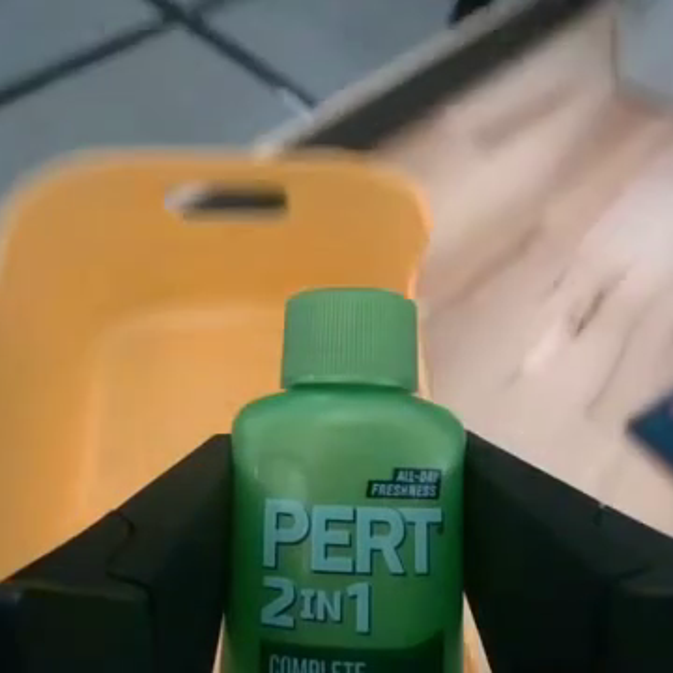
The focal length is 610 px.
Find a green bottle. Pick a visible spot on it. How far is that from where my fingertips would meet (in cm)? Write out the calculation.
Where the fingertips would meet: at (344, 448), depth ≈ 11.0 cm
Green bottle: at (344, 606), depth ≈ 8.1 cm
Forward = object depth - fingertip depth = 8.1 - 11.0 = -2.9 cm
Right of the fingertips ≈ -0.2 cm
Down from the fingertips ≈ 1.6 cm
Total distance = sqrt(forward^2 + right^2 + down^2) = sqrt((-2.9)^2 + (-0.2)^2 + 1.6^2) = 3.3 cm
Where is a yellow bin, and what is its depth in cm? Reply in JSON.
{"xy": [120, 354], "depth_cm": 25.3}
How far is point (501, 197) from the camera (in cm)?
33.2
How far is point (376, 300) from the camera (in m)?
0.09
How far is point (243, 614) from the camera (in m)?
0.09
